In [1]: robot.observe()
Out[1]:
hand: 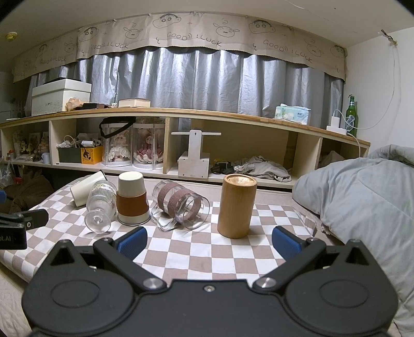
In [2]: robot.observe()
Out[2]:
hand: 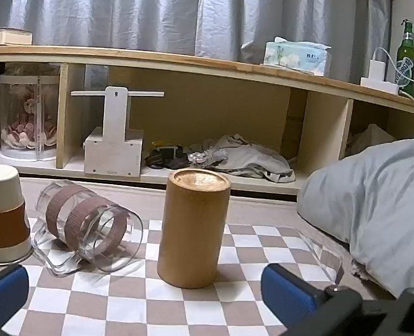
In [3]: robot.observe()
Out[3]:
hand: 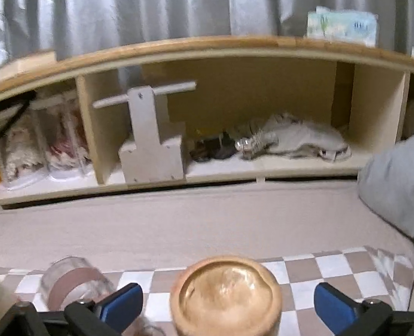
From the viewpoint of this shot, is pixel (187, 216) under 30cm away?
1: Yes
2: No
2
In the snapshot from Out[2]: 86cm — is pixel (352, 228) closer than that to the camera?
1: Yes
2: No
1
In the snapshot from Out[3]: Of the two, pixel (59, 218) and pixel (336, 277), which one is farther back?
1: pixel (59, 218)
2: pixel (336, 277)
1
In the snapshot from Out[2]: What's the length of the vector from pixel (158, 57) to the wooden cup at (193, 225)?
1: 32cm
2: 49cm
2
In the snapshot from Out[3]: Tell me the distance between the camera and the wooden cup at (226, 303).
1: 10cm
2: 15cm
2
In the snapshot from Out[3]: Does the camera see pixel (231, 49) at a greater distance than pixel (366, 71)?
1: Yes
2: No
2
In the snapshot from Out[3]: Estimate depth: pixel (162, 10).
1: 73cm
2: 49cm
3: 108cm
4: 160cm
1
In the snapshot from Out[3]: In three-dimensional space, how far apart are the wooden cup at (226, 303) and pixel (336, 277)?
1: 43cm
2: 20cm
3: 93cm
2
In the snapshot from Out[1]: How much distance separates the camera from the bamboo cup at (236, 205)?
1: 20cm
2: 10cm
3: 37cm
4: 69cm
3
